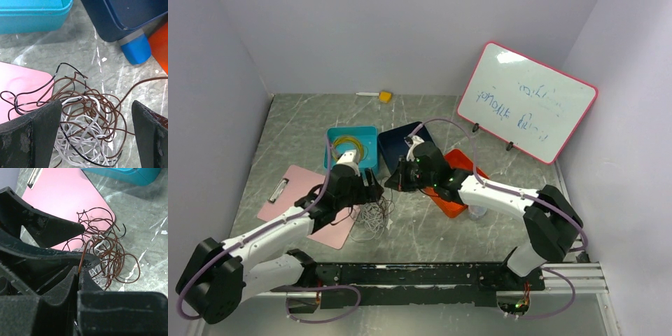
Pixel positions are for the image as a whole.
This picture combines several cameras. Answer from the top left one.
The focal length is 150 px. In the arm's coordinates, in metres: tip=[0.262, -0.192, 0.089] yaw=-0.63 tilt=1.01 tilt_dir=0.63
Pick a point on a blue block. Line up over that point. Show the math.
Blue block: pixel (135, 47)
Going straight down, the gripper lands at: (76, 99)
Offset right in the picture ≈ 0.092 m
Offset up in the picture ≈ 0.083 m
Picture right, in the arm's axes = (cos(yaw), sin(yaw)) = (cos(-0.63), sin(-0.63)) = (0.808, -0.589)
Picture up, in the arm's axes = (-sin(yaw), cos(yaw)) = (0.589, 0.808)
Move = offset right * picture right + offset up * picture up = 0.092 * (0.808, -0.589) + 0.083 * (0.589, 0.808) = (0.123, 0.013) m
Goal = tip + move = (0.262, -0.192) + (0.123, 0.013) = (0.385, -0.179) m
Distance to move = sqrt(0.123^2 + 0.013^2) = 0.124 m
Lined up to begin with (within 0.02 m)? 0.124 >= 0.02, so no
